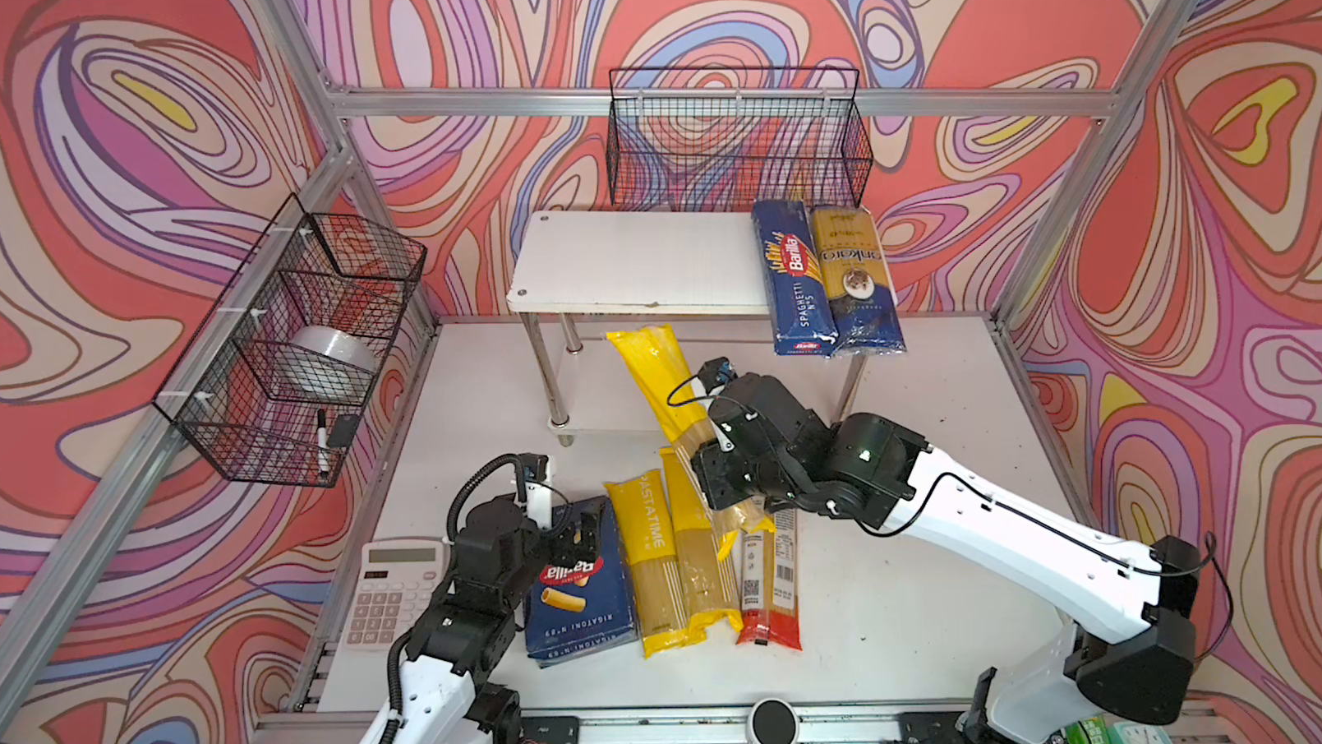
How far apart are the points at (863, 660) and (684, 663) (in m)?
0.248
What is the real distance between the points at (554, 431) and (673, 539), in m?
0.265
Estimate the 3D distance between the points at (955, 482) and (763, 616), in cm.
46.6
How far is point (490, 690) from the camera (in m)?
0.676
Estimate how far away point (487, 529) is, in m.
0.602
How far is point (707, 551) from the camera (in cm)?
89.1
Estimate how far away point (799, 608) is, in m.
0.863
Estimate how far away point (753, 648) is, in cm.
82.6
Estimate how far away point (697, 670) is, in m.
0.828
